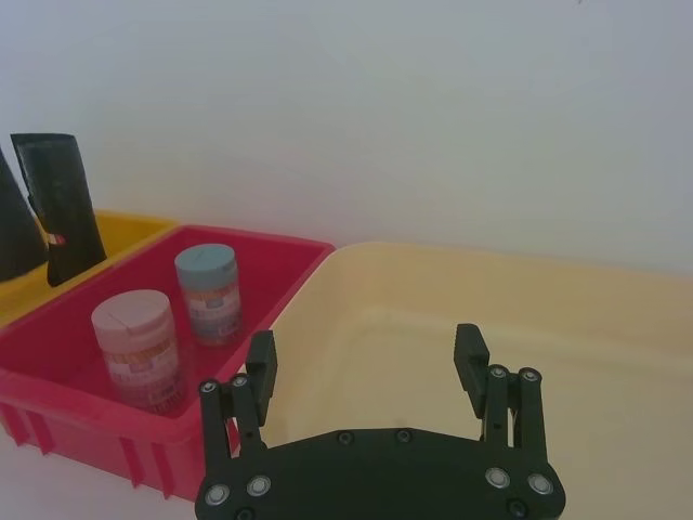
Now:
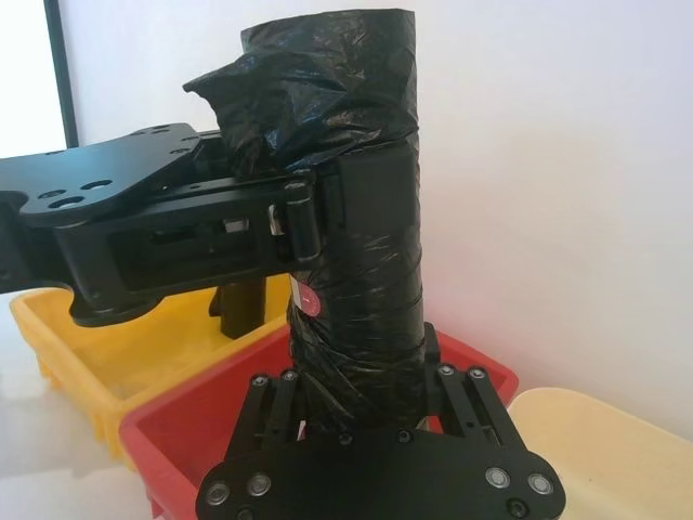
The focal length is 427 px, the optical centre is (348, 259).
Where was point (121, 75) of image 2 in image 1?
out of view
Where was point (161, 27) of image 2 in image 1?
out of view
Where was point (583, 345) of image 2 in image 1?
[379, 209]
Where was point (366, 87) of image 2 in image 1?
moved
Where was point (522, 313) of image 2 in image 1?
[330, 200]
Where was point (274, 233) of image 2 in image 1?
moved
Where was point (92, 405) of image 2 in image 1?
out of view
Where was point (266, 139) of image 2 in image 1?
moved
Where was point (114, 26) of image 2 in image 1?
out of view
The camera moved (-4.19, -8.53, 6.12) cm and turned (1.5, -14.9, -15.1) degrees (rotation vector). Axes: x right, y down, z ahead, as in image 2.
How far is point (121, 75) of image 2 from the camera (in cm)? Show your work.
Match in image 1: out of view, so can't triangulate
Estimated depth ≈ 65.1 cm
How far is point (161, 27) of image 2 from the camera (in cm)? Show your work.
Match in image 1: out of view, so can't triangulate
Estimated depth ≈ 55.9 cm
